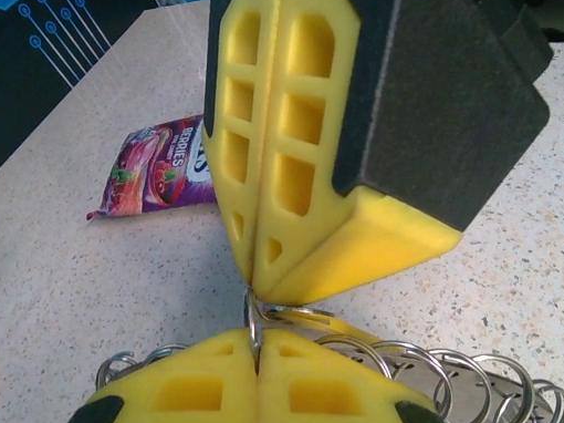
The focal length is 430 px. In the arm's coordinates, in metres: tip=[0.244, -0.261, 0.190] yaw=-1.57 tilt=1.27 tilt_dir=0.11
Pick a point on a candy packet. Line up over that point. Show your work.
Candy packet: pixel (160, 171)
Where the gripper would land: below the image
Offset right in the image ≈ -0.150 m
Offset up in the image ≈ 0.255 m
Image right, in the arm's axes = (cos(yaw), sin(yaw)) = (cos(-1.57), sin(-1.57)) = (0.001, -1.000)
Image up, in the arm's axes = (-sin(yaw), cos(yaw)) = (1.000, 0.001)
Move = offset right × image right + offset up × image up = -0.150 × (0.001, -1.000) + 0.255 × (1.000, 0.001) = (0.255, 0.150) m
New position = tip + move = (0.244, -0.261) + (0.255, 0.150) = (0.499, -0.111) m
Distance to move = √(0.255² + 0.150²) = 0.296 m
Lined up before moving (within 0.02 m)? 0.296 ≥ 0.02, so no
